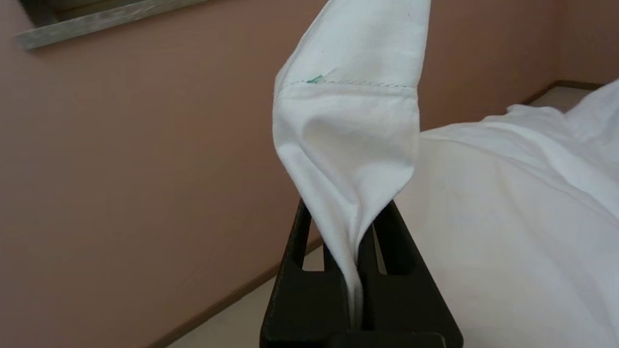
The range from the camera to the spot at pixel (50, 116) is 84.3 centimeters.
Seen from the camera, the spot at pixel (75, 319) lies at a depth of 101.5 centimeters.
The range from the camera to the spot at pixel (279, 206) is 130.2 centimeters.
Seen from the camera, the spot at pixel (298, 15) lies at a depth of 110.9 centimeters.
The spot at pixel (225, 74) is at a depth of 104.3 centimeters.
